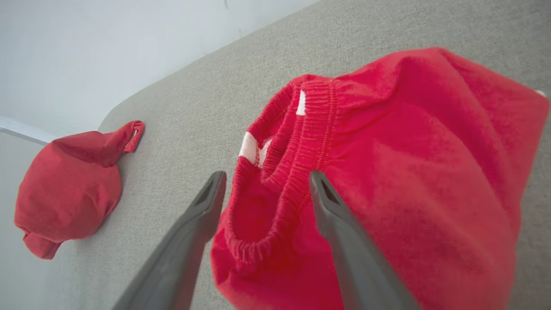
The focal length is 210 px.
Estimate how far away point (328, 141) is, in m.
0.134
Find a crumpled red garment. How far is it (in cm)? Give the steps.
Pixel: (68, 189)
Opposite edges: (41, 149), (113, 209)
Size in the image = sqrt((113 - 41)^2 + (209 - 149)^2) = 94 px
Real size: about 11.5 cm
Distance from the camera = focal length * real size / size in the image = 210 * 11.5 / 94 = 25.7 cm
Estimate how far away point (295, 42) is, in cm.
24.3
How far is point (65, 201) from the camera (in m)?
0.251
